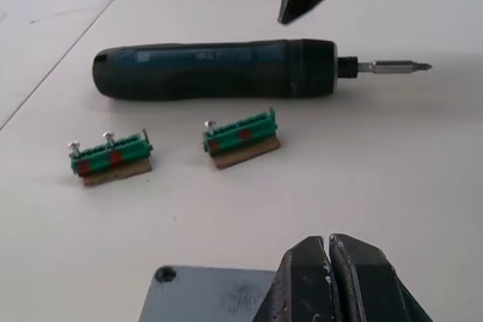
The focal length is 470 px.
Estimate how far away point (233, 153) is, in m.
0.296
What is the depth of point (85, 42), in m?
0.416
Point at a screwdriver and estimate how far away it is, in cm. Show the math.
Location: (269, 68)
Endpoints: (93, 72), (430, 66)
Apparent span = sqrt((430 - 93)**2 + (72 - 66)**2) = 337 px
Physical span ~ 24.2 cm
Distance = focal length * physical span / apparent span = 470 * 24.2 / 337 = 33.8 cm
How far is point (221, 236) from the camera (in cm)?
25.8
